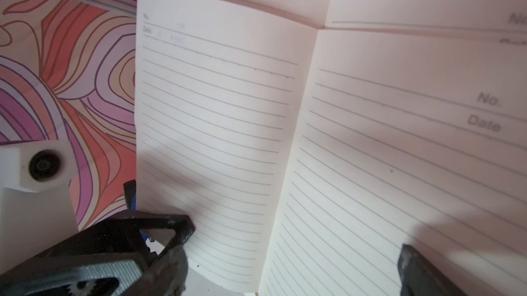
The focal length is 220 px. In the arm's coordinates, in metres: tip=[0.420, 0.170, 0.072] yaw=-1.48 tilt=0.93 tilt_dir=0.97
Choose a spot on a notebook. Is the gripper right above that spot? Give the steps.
Notebook: at (357, 179)
Spot straight below the gripper: (354, 232)
Gap right in the picture ≈ 0.004 m
Gap up in the picture ≈ 0.029 m
Picture right, in the arm's axes = (cos(yaw), sin(yaw)) = (cos(-1.48), sin(-1.48)) = (0.091, -0.996)
Picture up, in the arm's axes = (-sin(yaw), cos(yaw)) = (0.996, 0.091)
Move = gap right × picture right + gap up × picture up = 0.004 × (0.091, -0.996) + 0.029 × (0.996, 0.091) = (0.029, -0.001) m
Target = tip + move = (0.420, 0.170) + (0.029, -0.001) = (0.449, 0.169) m
Distance to move = √(0.029² + (-0.001)²) = 0.029 m
Lined up (within 0.02 m)? 0.029 ≥ 0.02, so no
